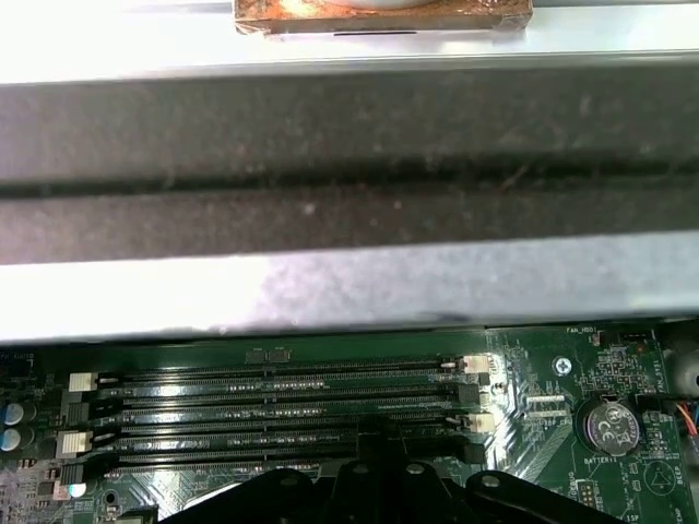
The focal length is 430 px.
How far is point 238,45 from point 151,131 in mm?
230

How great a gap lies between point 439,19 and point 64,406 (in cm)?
24.8

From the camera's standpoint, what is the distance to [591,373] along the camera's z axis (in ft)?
0.573

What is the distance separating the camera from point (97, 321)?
0.028 m

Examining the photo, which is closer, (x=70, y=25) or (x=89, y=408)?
(x=89, y=408)

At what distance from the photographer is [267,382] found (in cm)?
17.1

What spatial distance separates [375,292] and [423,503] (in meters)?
0.063

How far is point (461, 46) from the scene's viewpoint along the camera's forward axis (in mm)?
230

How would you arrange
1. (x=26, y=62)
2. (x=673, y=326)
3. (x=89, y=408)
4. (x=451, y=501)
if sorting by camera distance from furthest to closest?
1. (x=26, y=62)
2. (x=673, y=326)
3. (x=89, y=408)
4. (x=451, y=501)

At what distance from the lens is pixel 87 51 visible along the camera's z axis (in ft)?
0.745

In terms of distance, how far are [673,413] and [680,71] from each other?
18.7cm

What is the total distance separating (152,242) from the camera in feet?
0.096

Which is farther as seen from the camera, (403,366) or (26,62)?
(26,62)

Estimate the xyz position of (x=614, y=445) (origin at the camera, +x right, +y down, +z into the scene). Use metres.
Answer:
(0.101, 0.068, 0.163)

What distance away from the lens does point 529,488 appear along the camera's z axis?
8.1 cm

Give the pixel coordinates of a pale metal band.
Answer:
(350, 296)

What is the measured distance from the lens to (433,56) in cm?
22.9

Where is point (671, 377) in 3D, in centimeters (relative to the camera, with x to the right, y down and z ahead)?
(13.2, 4.5, 17.4)
